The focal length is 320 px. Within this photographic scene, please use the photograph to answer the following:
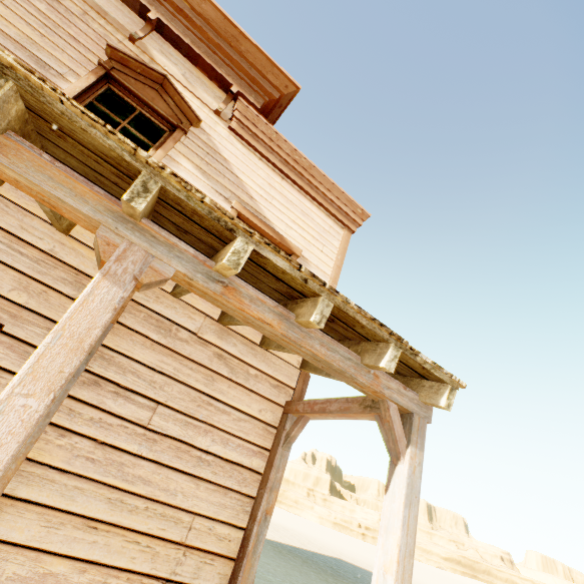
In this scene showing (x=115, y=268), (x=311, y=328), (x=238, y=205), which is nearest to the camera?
(x=115, y=268)

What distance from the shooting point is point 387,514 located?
2.30 m

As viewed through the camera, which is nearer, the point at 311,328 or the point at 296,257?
the point at 311,328

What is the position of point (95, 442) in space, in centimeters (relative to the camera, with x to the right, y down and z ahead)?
(-182, 139, 294)

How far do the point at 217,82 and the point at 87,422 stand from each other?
5122mm

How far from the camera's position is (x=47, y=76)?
12.1ft

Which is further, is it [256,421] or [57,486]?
[256,421]

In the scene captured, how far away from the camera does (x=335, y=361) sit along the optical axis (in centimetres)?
229

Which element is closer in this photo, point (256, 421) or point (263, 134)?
point (256, 421)

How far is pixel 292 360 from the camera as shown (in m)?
4.44

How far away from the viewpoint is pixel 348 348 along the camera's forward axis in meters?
2.64

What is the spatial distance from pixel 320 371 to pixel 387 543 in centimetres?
200

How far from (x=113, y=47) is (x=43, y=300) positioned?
135 inches

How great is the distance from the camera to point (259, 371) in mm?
4113

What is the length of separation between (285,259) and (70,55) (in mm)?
4329

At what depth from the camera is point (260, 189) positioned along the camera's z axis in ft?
16.6

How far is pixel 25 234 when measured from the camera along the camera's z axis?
3115 millimetres

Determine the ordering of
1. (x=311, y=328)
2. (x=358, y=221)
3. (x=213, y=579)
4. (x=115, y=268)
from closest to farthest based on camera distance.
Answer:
(x=115, y=268) < (x=311, y=328) < (x=213, y=579) < (x=358, y=221)

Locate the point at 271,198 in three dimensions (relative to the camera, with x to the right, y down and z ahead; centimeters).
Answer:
(-32, -149, 515)

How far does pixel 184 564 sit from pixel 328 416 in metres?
1.95

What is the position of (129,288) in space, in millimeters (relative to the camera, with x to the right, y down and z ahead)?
(-841, -15, 1652)

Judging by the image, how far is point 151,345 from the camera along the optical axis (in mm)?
3469

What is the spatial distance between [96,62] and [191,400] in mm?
4410
